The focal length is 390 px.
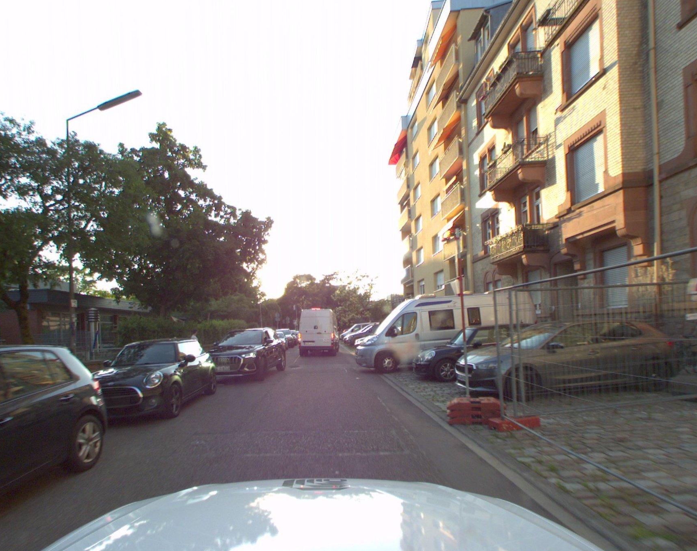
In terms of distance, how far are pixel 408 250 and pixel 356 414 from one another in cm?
3316

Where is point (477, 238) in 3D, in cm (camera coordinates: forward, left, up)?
(2353, -709, 194)

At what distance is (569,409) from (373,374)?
22.0 feet

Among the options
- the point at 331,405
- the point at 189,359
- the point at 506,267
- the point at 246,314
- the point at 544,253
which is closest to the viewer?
the point at 331,405

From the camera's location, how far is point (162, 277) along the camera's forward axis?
69.4 feet

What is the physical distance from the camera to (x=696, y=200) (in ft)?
34.5

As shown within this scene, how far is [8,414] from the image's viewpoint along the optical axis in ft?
9.84

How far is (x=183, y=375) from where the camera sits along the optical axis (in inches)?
286

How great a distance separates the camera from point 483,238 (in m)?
22.7

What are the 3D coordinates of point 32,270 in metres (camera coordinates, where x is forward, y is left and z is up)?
(9.10, 7.82, 0.14)

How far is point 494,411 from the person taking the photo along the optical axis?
19.6 ft

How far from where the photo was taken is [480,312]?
1348cm

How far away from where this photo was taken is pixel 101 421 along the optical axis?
4.37 meters

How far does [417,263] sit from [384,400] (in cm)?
2957

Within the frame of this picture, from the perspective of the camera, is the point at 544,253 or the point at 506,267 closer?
the point at 544,253

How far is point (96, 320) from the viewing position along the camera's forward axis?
2147cm

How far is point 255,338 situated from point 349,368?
3.72 meters

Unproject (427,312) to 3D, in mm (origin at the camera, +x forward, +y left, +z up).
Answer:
(13354, -2552, -1255)

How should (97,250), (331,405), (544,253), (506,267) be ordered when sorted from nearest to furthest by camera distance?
(331,405) → (97,250) → (544,253) → (506,267)

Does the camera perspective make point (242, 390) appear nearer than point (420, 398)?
No

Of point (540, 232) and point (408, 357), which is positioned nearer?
point (408, 357)

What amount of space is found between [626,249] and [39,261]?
16.3 metres

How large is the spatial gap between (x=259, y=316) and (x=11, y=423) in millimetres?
52283
